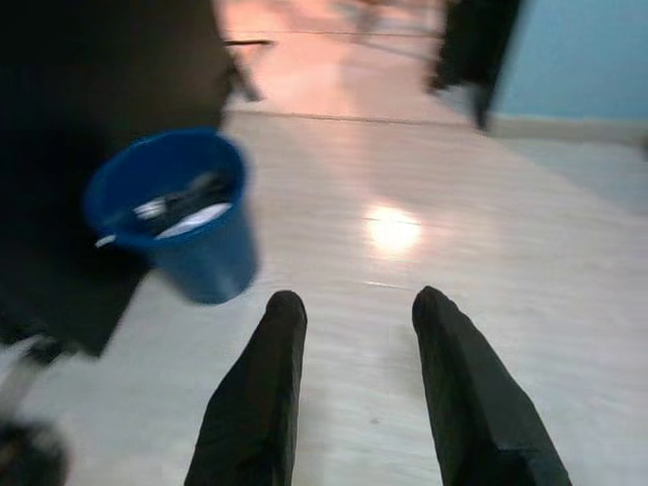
Relative to the camera, is the spot at column 482, row 139 nearer than the spot at column 483, row 247? Write 1 for yes and 0 for no.
Answer:
0
Relative to the camera, is the spot at column 92, row 470 nearer than the spot at column 421, row 280? Write 1 for yes and 0 for no.
Answer:
1
Relative to the camera, is the spot at column 595, row 191 nearer than the spot at column 117, row 332? Write 1 for yes and 0 for no.
Answer:
0
